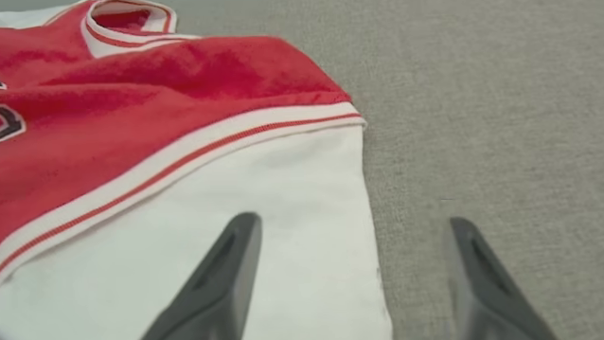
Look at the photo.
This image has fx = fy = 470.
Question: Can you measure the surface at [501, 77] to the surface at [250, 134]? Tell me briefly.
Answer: Just about 12.9 cm.

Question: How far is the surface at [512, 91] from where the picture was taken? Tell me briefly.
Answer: Approximately 21.7 cm.

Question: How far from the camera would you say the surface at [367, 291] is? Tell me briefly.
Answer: The camera is 15.4 cm from the surface at [367, 291].

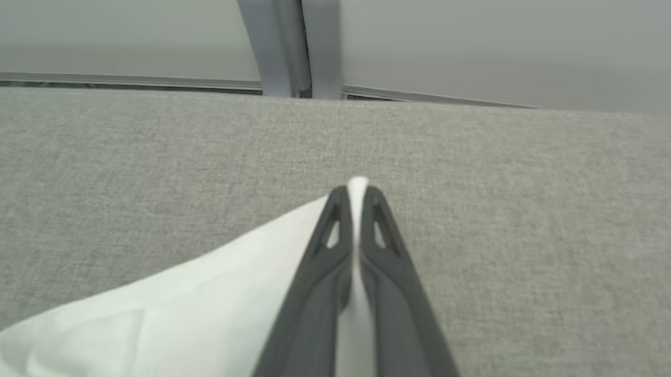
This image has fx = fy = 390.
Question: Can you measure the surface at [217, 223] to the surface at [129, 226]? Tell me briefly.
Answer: Just about 3.7 cm.

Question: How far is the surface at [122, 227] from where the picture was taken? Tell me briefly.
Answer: Approximately 16.8 cm.

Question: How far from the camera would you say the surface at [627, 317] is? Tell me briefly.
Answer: The camera is 13.9 cm from the surface at [627, 317].

